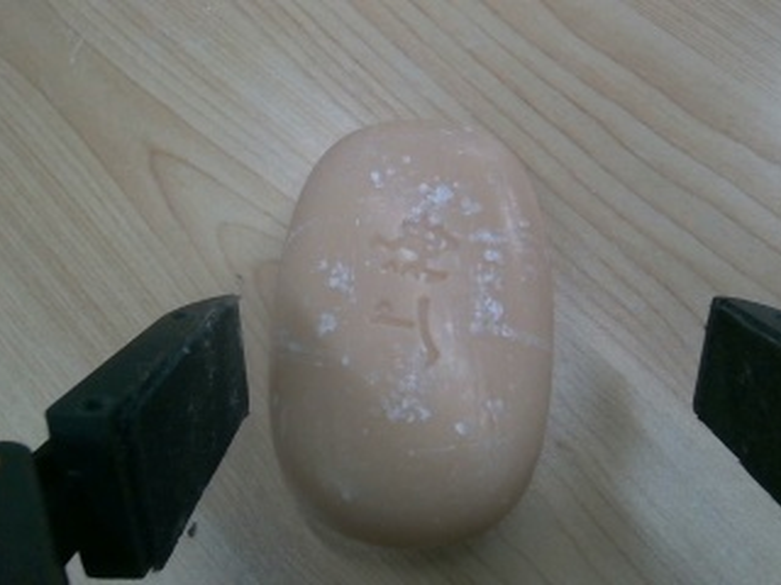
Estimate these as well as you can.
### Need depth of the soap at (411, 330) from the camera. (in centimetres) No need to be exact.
10

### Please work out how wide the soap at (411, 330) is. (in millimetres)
55

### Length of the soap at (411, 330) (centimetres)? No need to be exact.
9

